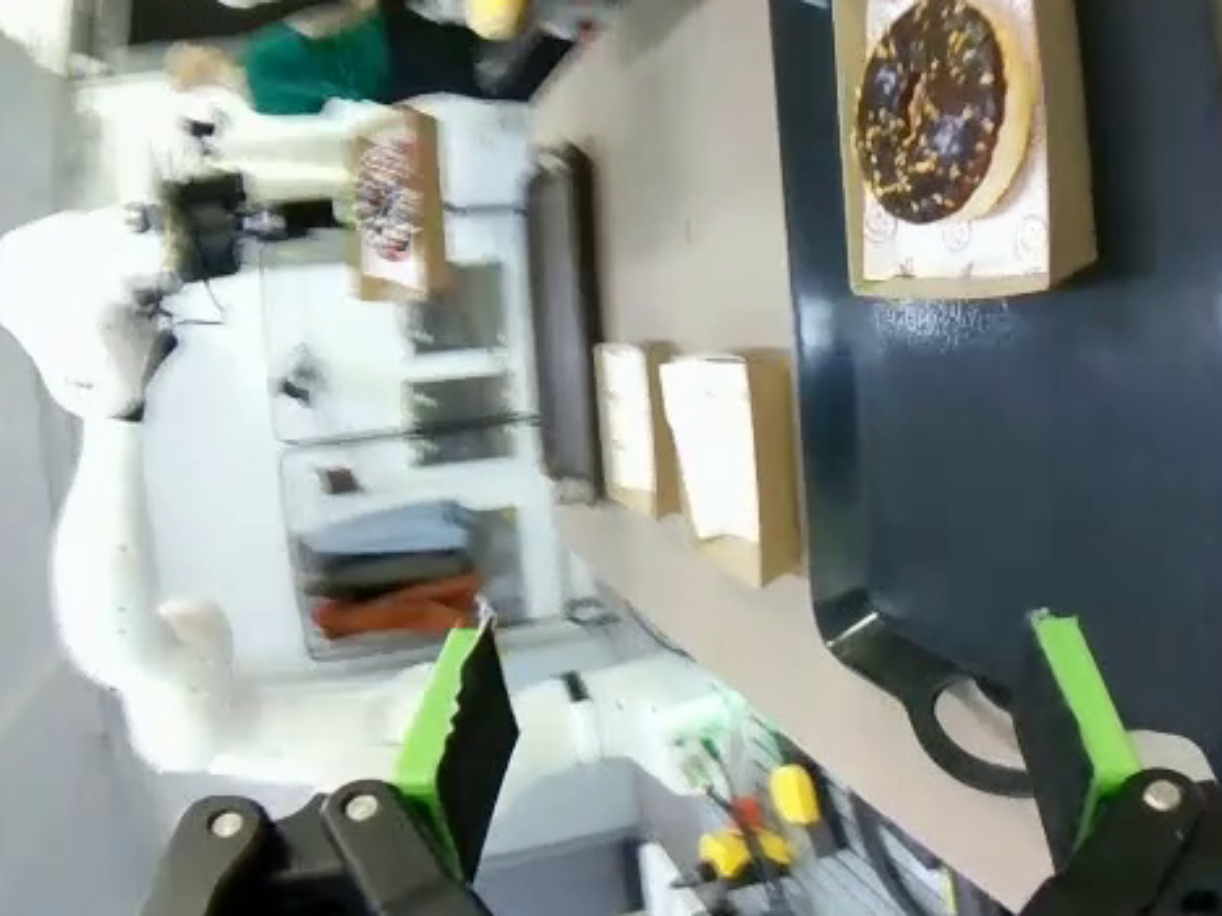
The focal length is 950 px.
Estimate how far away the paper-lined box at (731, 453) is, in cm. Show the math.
Real size ≈ 14.9 cm
Edge pixels: (725, 353), (740, 575)
Size in pixels = sqrt((740 - 725)^2 + (575 - 353)^2) = 223 px
Distance = focal length * real size / size in pixels = 950 * 14.9 / 223 = 63.5 cm
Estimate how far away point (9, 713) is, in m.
2.395
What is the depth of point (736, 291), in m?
0.629
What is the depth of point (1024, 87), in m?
0.308
